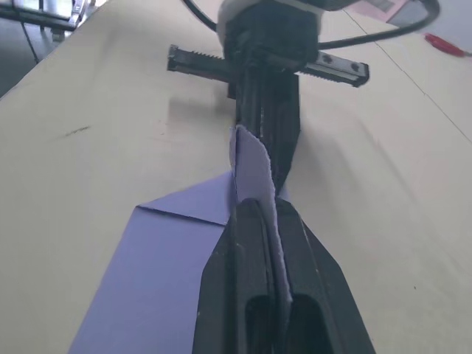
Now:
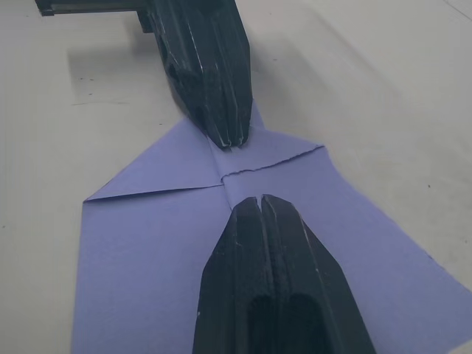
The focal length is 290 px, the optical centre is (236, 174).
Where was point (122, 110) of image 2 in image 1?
[194, 152]
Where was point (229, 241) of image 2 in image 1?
on the gripper
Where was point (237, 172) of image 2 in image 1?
hidden
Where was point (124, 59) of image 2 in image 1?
[204, 116]
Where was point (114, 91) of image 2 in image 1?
[192, 137]
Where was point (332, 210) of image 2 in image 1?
hidden
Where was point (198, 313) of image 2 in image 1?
on the gripper
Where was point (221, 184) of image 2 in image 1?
hidden
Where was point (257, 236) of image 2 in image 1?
on the gripper
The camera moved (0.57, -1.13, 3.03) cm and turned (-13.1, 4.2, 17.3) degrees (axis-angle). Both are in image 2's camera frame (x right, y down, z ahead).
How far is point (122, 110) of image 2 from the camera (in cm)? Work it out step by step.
Match in image 1: (194, 152)
Lens distortion: small
Without the rotation = (194, 152) rotated by (13.1, -4.2, -17.3) degrees = (155, 101)
Shift in x = 155 - 122 = 33 px
Pixels from centre = 155 - 236 = -81 px
Depth = (focal length * move right - pixels from centre * move ahead) / shift = (290 * 0.57 - (-81) * 3.03) / 33 = (165.3 - (-245.43)) / 33 = 410.73 / 33 = 12.4 cm
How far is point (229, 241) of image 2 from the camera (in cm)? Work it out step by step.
Match in image 1: it moves with the camera, so can't triangulate
Estimated depth ≈ 7.2 cm
